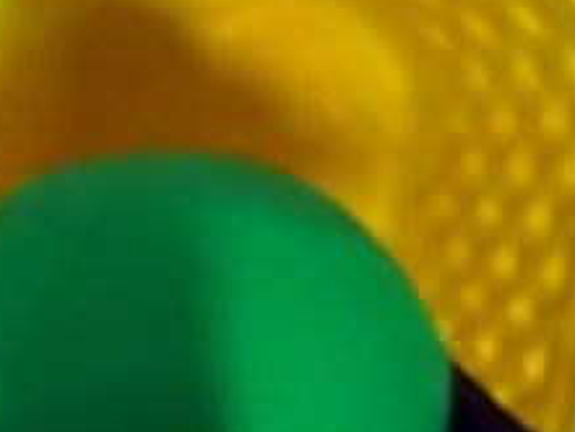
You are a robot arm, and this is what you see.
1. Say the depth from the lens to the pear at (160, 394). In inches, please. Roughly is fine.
4 inches
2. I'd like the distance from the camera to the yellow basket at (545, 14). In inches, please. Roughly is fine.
11 inches
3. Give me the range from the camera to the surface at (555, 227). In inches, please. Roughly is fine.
11 inches
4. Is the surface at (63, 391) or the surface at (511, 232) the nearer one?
The surface at (63, 391)
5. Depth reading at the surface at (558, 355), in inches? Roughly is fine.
11 inches
